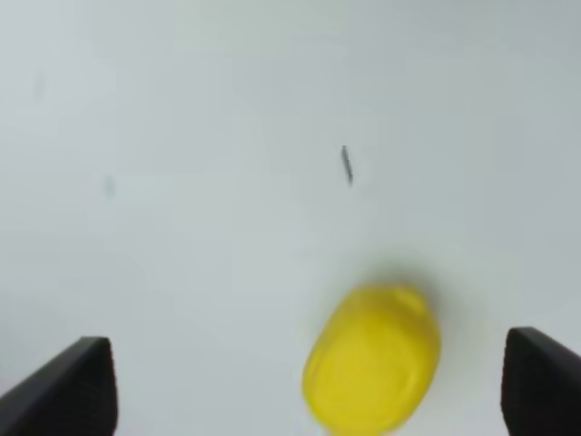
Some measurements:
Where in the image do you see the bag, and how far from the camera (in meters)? I don't see the bag anywhere in the frame.
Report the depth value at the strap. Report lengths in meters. I can't answer that: there isn't a strap in the photo.
What's the camera depth reading for the surface at <75, 368> (meters)? I'd say 0.103 m.
Estimate the true distance between the surface at <55, 293> and the surface at <508, 418>. Report lengths in meters. About 0.278 m.
Check whether the camera can see a lemon. yes
